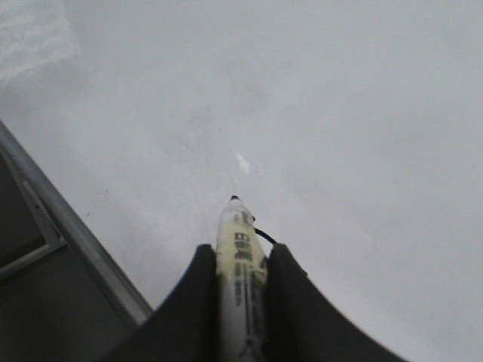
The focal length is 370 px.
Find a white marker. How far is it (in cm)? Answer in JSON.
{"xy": [240, 256], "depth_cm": 9.9}
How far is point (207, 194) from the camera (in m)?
0.30
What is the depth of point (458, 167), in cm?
22.2
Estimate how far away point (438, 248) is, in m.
0.22
